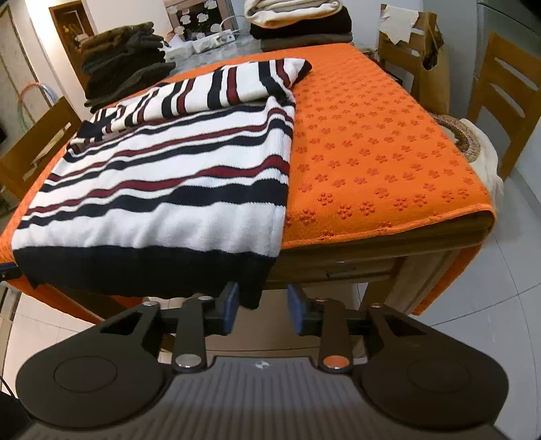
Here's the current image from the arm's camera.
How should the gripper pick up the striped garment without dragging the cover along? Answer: Pinch only the garment's overhanging edge, then lift it gently straight up before moving it away.
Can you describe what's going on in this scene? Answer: A striped garment is laid out on a padded orange cover over a table, with piles of folded fabric at the far end. Wooden chairs stand around the table on a tiled floor. Two black gripper fingers reach in from the bottom of the view.
What is the Euclidean distance between point x=105, y=43 and the cloth at x=372, y=152, in centimeters? Round it. Spell it out. Answer: seventy-eight centimetres
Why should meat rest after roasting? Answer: Resting lets the juices settle back through the meat, so less runs out when you carve it.
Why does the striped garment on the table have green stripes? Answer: Its stripes aren't green; they are black and dark red on a white background.
How far from the sweater at x=168, y=189 is the point at x=463, y=135, in centimeters? Round it. Spell it out. Answer: one hundred four centimetres
Is distance camera to the cloth at x=372, y=152 smaller than 52 centimetres? Answer: yes
Tell me the distance between the camera and the point at x=463, y=135. (in centimeters) Round it. Spell it out. Answer: seventy centimetres
